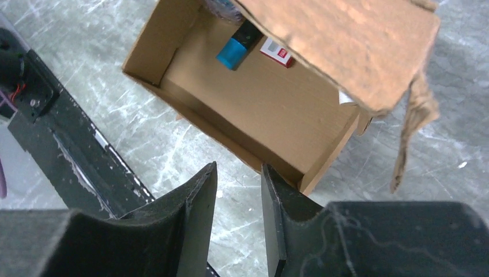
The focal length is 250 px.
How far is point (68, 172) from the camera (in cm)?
38.5
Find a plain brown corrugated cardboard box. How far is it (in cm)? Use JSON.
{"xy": [265, 107], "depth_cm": 30.9}
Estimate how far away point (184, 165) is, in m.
0.335
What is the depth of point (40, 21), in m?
0.440
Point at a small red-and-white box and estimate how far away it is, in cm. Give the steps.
Location: (270, 49)
Edge pixels: (263, 43), (291, 61)
Size in pixels = √((291 - 263)² + (61 - 43)²) = 33 px
Physical size ≈ 4.2 cm
Depth = focal length × physical size / size in pixels = 250 × 4.2 / 33 = 31.8 cm
